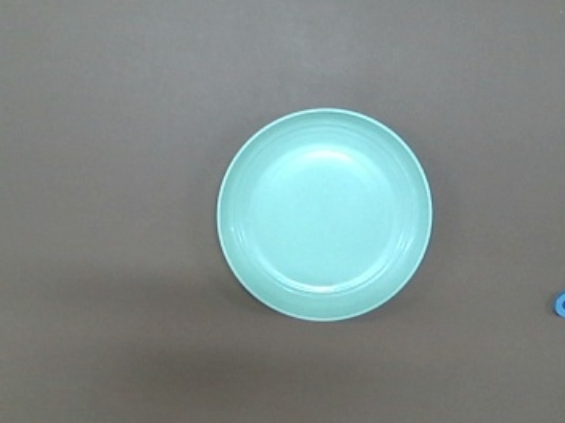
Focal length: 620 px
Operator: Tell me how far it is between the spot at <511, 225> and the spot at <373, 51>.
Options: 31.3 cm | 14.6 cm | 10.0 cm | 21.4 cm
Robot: 21.4 cm
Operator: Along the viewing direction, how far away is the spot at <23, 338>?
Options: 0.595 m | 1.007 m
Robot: 0.595 m
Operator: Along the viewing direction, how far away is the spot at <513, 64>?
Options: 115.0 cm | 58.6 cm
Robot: 58.6 cm
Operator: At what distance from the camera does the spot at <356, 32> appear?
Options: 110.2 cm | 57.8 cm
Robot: 57.8 cm
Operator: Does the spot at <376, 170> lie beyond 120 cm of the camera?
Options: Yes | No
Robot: No
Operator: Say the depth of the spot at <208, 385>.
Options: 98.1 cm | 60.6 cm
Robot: 60.6 cm
